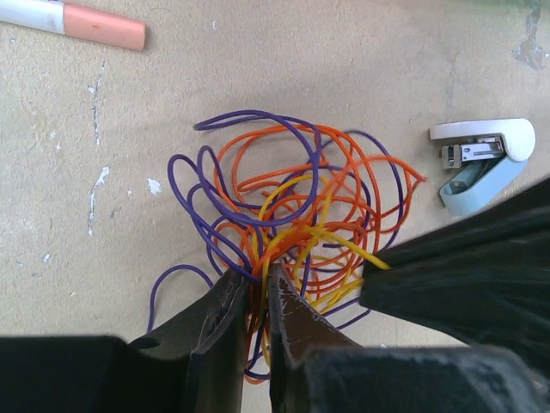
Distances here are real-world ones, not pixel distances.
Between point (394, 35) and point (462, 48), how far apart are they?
0.180ft

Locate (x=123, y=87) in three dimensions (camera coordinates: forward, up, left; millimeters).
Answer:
(163, 52, 67)

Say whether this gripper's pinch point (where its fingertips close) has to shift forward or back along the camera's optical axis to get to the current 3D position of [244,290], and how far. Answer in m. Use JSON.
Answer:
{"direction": "back", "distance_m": 0.032}

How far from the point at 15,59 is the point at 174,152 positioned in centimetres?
7.1

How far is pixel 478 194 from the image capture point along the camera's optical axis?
216mm

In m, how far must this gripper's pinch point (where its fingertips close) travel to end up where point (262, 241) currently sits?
0.014

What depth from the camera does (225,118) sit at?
180mm

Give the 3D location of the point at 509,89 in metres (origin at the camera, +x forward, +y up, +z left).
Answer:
(0.253, 0.081, -0.162)

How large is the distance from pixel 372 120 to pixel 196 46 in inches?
4.10

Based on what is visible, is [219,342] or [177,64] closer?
[219,342]

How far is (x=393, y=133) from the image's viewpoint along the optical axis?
0.219 meters

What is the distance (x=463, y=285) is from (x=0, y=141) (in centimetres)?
17.3

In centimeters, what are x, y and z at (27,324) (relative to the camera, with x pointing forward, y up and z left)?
(15.4, -5.0, 10.4)

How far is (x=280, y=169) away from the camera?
0.191m

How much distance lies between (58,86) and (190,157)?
0.061 meters

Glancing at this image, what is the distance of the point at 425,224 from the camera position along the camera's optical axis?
232 millimetres

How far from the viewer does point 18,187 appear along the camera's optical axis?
0.150 meters

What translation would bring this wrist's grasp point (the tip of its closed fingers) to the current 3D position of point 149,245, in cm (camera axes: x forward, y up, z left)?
(2.3, 0.8, 5.1)

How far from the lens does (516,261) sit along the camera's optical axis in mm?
84

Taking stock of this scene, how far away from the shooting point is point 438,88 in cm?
23.0

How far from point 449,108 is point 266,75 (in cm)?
12.5

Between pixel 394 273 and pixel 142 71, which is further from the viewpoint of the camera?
pixel 142 71

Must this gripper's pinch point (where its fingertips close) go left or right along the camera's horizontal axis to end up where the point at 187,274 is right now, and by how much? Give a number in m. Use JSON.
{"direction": "left", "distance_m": 0.035}

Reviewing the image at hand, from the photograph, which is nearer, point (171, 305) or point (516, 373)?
point (516, 373)

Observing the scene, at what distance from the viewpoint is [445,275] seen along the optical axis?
94 mm

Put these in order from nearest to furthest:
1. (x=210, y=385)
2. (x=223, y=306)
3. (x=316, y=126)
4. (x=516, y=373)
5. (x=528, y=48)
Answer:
(x=516, y=373) < (x=210, y=385) < (x=223, y=306) < (x=316, y=126) < (x=528, y=48)

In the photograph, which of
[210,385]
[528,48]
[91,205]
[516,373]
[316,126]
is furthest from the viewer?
[528,48]
